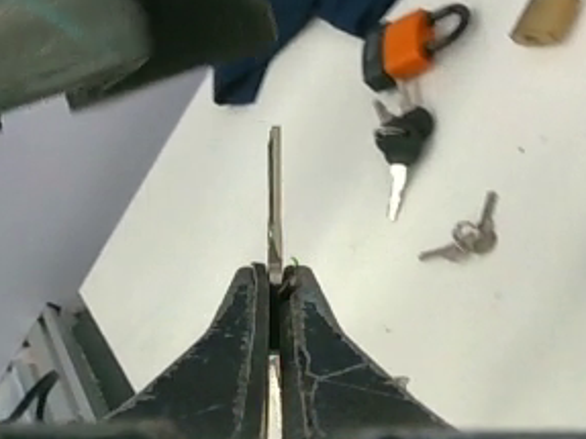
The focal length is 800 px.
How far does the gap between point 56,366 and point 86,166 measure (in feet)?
0.65

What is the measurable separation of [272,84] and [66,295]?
1.116ft

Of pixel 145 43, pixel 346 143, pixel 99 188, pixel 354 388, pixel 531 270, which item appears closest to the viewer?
pixel 354 388

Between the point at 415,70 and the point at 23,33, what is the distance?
0.35m

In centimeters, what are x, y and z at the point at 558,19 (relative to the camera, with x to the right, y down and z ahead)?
(13.3, -10.1, 39.6)

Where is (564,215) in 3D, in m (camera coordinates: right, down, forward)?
(0.120, -0.002, 0.353)

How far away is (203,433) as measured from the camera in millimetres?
75

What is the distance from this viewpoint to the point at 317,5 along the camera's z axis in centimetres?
60.7

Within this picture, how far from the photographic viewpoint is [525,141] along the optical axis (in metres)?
0.39

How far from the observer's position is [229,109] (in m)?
0.68

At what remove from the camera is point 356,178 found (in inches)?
19.22

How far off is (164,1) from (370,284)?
23.6 centimetres

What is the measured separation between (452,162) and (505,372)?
0.423 feet

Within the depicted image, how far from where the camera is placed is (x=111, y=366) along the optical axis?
2.129ft

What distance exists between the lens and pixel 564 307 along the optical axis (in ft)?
1.09

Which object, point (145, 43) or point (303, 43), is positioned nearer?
point (145, 43)

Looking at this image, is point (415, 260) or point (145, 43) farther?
point (415, 260)

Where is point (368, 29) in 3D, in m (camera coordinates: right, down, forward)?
(0.053, -0.134, 0.556)

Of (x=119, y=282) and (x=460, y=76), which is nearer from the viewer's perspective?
(x=460, y=76)

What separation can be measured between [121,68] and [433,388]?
9.89 inches

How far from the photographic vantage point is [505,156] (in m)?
0.40

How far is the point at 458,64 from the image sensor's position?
461mm

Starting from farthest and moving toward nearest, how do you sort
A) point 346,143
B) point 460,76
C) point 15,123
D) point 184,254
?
point 15,123
point 184,254
point 346,143
point 460,76
